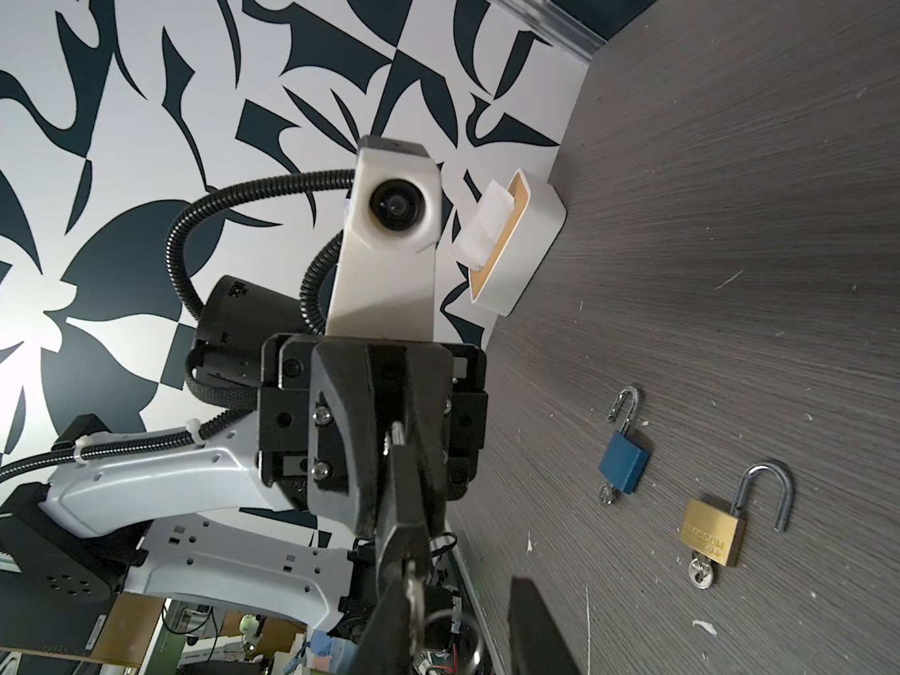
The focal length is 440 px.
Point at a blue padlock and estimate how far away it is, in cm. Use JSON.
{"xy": [623, 460], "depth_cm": 34.3}
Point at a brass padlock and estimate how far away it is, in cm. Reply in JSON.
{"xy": [711, 531], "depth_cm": 26.4}
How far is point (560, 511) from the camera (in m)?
0.417
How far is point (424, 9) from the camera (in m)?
0.694
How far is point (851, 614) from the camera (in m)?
0.200
